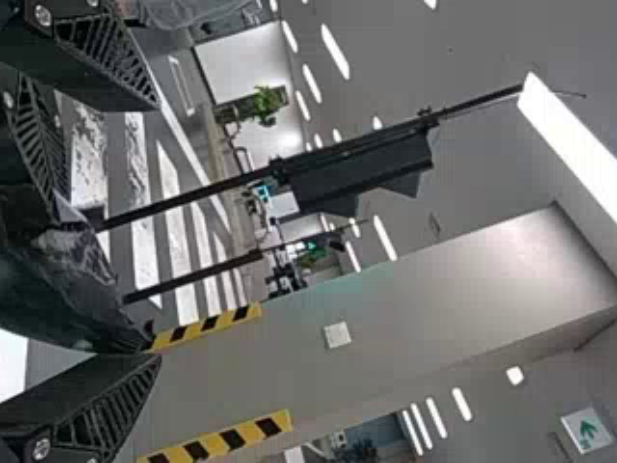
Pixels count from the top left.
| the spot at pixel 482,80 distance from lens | 120.7 inches |
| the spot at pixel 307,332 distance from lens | 92.0 inches |
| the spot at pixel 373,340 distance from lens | 88.9 inches |
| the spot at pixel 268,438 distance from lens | 88.3 inches |
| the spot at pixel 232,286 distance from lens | 250.3 inches |
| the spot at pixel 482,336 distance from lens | 85.6 inches |
